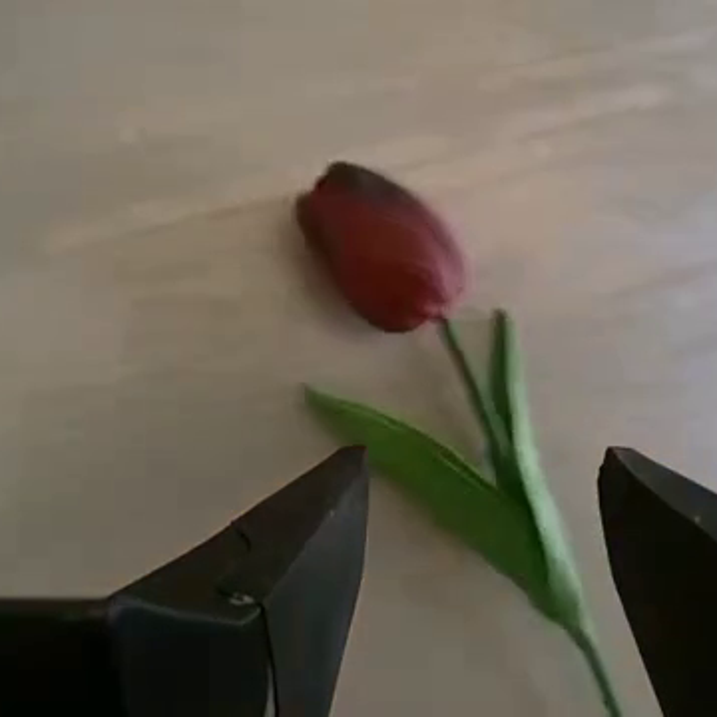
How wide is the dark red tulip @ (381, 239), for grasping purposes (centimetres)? 3.2 cm
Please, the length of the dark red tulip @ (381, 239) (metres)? 0.049 m
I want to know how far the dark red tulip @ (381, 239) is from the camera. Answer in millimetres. 168 mm
